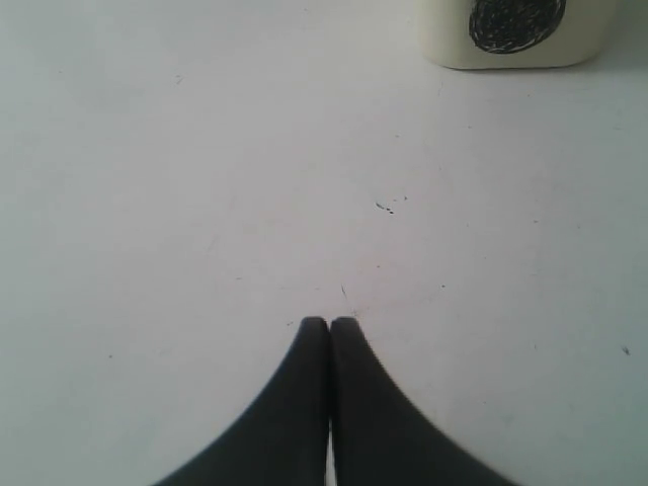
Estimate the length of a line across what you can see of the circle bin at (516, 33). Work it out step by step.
True span ≈ 14.4 cm
Edges: (419, 34), (605, 34)
Apparent span = 605 − 419 = 186 px
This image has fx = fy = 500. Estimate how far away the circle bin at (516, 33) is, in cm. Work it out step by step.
Depth = focal length × true span / apparent span = 500 × 14.4 / 186 = 38.7 cm
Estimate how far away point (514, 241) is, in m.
0.295
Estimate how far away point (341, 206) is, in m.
0.329
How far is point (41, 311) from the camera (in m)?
0.289
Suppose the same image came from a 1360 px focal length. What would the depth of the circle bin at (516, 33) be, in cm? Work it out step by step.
Depth = focal length × true span / apparent span = 1360 × 14.4 / 186 = 105.3 cm
